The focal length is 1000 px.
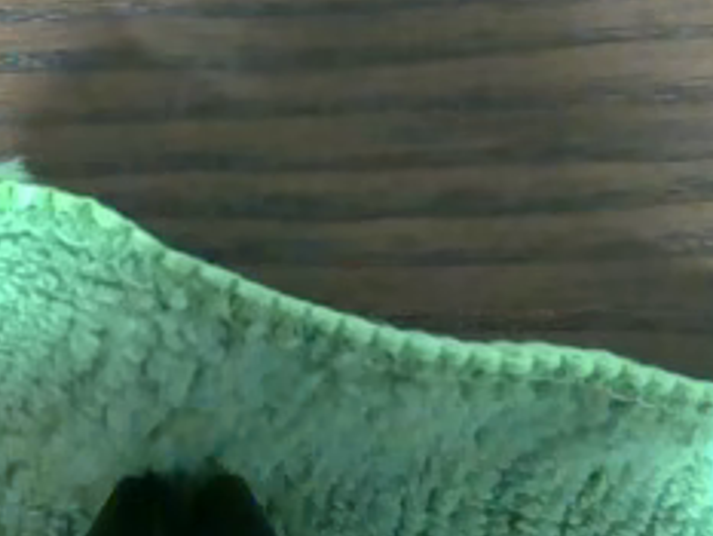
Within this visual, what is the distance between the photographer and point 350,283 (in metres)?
0.106

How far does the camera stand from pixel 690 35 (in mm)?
116

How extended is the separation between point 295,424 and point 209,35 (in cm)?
4.3

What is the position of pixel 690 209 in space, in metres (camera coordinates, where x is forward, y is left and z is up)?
(0.113, -0.035, 0.007)

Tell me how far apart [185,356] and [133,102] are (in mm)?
29

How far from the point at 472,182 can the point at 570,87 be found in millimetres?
15

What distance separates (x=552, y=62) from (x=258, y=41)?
1.27 inches

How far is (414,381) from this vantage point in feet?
0.326

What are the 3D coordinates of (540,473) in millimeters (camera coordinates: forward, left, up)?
(102, -17, -19)

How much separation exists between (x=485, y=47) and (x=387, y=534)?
2.06 inches

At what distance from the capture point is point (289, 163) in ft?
0.350

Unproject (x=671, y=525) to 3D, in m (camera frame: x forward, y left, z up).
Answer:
(0.104, -0.029, -0.024)

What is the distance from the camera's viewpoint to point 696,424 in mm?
104

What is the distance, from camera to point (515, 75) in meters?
0.112

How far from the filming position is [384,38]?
0.361ft

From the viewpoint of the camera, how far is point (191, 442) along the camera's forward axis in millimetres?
97

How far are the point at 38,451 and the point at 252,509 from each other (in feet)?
0.076

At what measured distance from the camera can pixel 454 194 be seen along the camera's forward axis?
109mm
